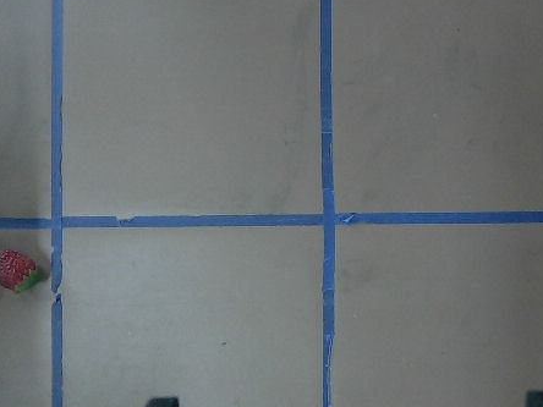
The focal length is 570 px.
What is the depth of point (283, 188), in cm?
50.2
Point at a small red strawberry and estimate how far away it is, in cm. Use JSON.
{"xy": [17, 271], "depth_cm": 48.4}
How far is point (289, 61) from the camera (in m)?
0.50
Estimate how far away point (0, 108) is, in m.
0.51
